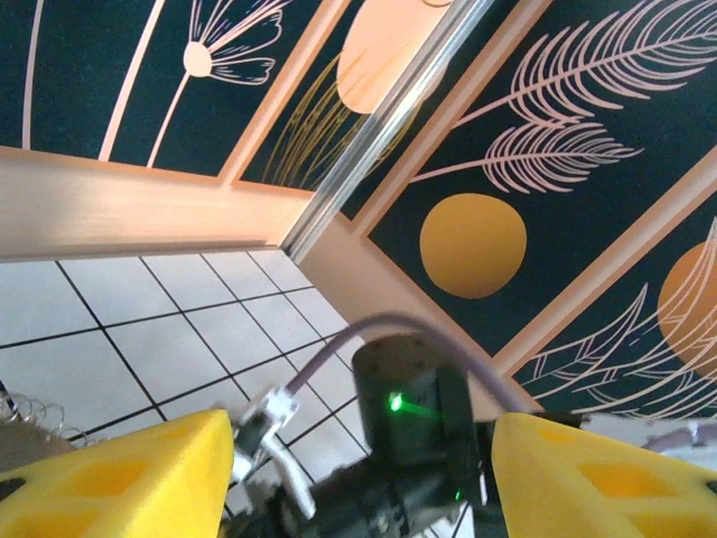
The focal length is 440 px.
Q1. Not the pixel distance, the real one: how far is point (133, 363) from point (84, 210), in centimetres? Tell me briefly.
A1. That's roughly 18.4 cm.

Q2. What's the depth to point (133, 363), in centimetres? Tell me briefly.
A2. I'd estimate 43.1 cm.

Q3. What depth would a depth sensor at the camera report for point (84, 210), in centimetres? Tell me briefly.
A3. That's 48.1 cm.

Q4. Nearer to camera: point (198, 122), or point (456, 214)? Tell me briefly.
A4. Point (198, 122) is closest.

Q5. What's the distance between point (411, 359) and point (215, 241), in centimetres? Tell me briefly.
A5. Estimated: 51.2 cm.

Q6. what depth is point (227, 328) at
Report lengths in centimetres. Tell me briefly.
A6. I'd estimate 55.7 cm.

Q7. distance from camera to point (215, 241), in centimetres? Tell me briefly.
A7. It's 70.2 cm away.

